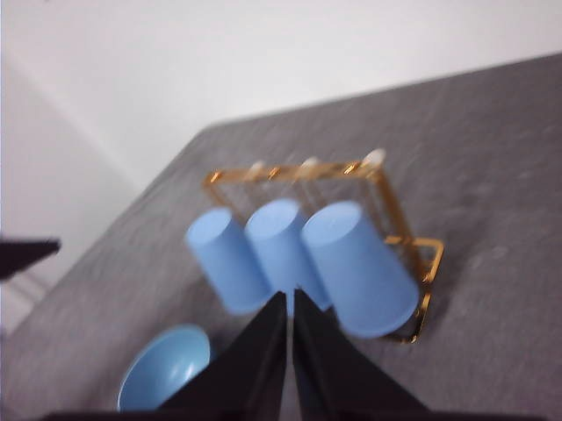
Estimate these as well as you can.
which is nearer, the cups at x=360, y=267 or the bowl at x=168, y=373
The cups is in front.
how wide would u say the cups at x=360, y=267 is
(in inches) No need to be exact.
roughly 3 in
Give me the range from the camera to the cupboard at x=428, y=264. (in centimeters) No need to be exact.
Approximately 44 cm.
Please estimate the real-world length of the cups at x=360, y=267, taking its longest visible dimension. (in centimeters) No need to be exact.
It's about 13 cm long.
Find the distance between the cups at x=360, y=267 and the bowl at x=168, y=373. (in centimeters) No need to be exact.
They're about 30 cm apart.
